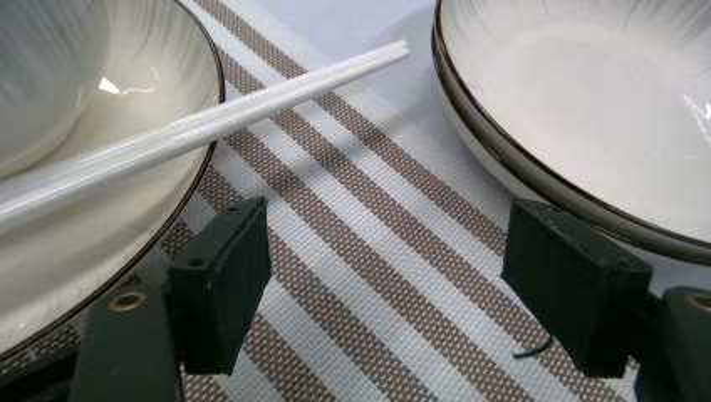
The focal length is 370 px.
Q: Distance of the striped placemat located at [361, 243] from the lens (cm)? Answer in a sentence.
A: The distance from the camera to the striped placemat located at [361, 243] is 13.9 cm.
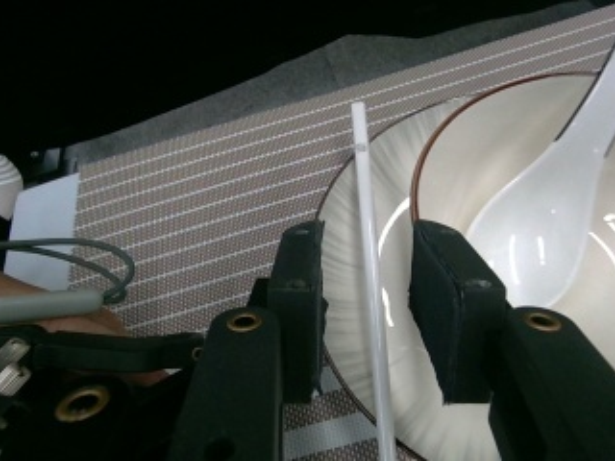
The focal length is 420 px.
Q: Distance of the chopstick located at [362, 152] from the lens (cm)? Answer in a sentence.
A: The distance from the camera to the chopstick located at [362, 152] is 19.9 cm.
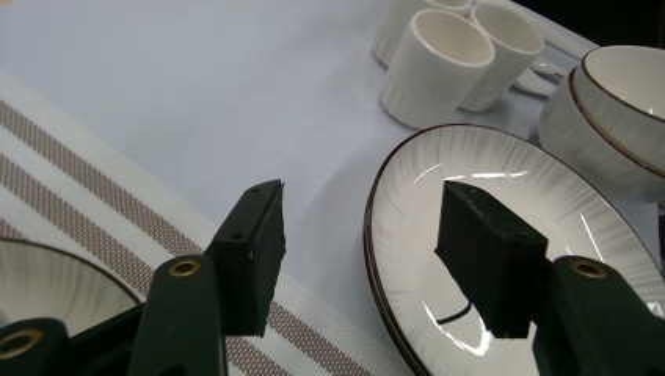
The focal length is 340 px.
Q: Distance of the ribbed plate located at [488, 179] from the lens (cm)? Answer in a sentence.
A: The distance from the camera to the ribbed plate located at [488, 179] is 23.6 cm.
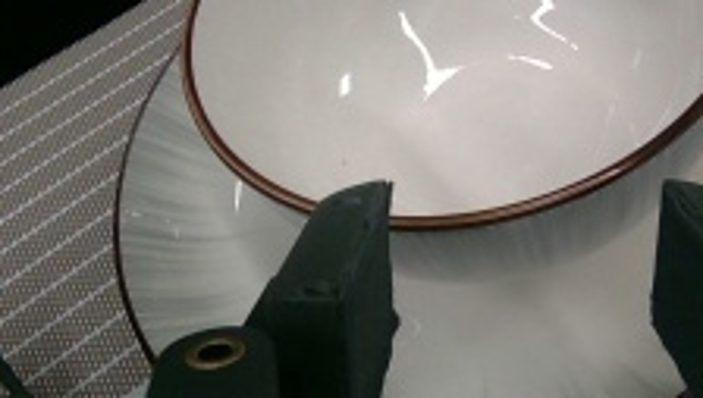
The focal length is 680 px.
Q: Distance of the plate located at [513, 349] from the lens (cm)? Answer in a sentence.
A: The distance from the camera to the plate located at [513, 349] is 15.7 cm.
